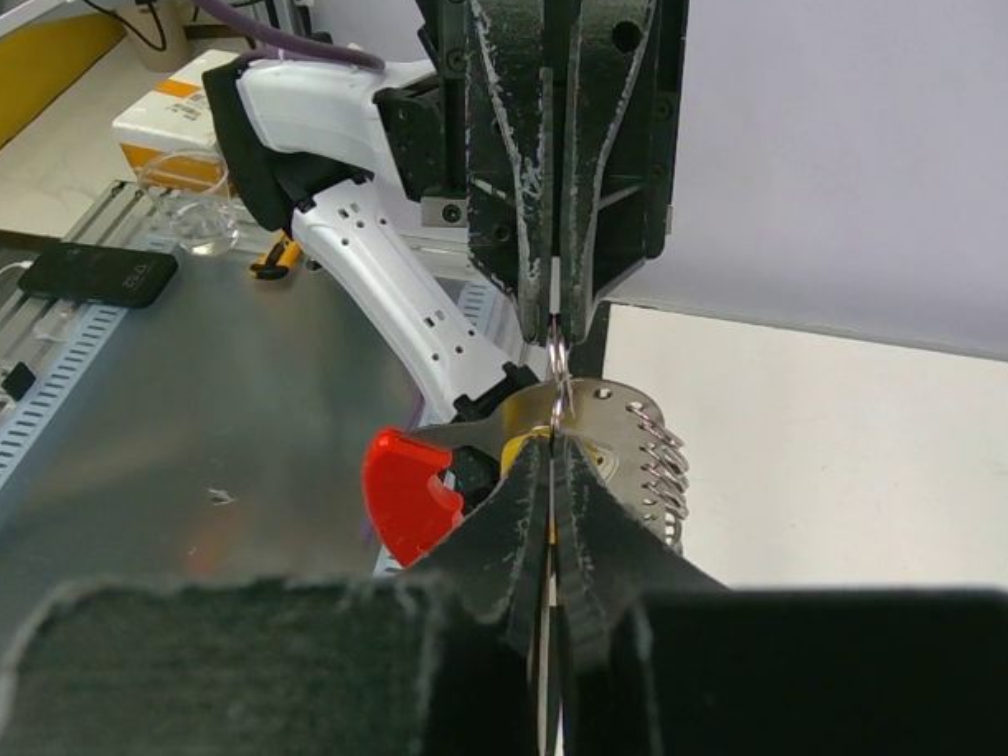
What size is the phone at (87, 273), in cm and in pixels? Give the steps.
True size ≈ 15.0 cm
Endpoints: (30, 267), (168, 282)
Size in the image = sqrt((168 - 30)^2 + (282 - 267)^2) = 139 px
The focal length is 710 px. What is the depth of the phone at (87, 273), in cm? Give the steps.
Distance = focal length * true size / size in the image = 710 * 15.0 / 139 = 76.6 cm
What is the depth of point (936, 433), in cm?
70.4
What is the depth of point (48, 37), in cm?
210.7
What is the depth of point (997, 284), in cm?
75.2
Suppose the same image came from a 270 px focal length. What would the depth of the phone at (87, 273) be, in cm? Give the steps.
Distance = focal length * true size / size in the image = 270 * 15.0 / 139 = 29.1 cm
